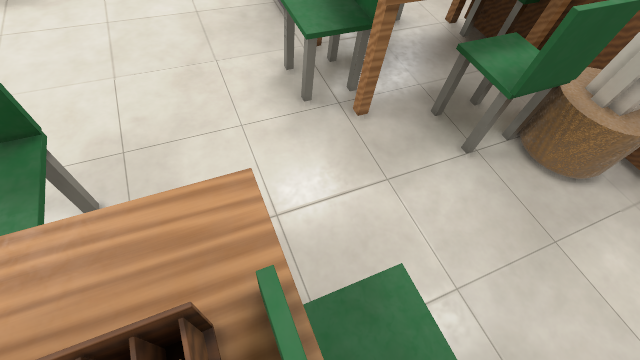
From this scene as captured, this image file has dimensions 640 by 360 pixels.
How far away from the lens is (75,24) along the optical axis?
214.0 cm

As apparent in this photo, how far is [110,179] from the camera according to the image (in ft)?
4.94

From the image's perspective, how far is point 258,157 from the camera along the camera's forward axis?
5.439ft

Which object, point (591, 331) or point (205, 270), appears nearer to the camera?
point (205, 270)

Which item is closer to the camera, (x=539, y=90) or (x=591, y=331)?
(x=591, y=331)

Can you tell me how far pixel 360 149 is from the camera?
175.3cm

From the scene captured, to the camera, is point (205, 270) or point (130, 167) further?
point (130, 167)

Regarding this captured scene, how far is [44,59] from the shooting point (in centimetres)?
192.2

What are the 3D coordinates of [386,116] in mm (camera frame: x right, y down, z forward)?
(399, -381, 1918)

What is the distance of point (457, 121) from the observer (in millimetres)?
1951

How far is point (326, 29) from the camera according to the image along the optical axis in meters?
1.58

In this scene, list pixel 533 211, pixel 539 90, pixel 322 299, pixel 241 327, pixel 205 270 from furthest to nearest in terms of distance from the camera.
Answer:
1. pixel 533 211
2. pixel 539 90
3. pixel 322 299
4. pixel 205 270
5. pixel 241 327

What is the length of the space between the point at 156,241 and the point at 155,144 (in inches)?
46.82

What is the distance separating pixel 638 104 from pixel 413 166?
1043 millimetres

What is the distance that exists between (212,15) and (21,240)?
220.6 centimetres

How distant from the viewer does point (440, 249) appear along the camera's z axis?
1.46 m

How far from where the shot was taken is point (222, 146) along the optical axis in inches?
66.00

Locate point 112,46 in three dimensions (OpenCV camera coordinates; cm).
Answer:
(-133.0, -85.6, 204.8)

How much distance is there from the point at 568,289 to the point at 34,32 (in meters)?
3.33

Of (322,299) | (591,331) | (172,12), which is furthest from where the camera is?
(172,12)

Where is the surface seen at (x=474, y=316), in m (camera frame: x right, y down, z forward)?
(0.631, 0.557, 1.305)

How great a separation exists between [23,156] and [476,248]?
1.77 metres

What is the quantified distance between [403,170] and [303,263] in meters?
0.74
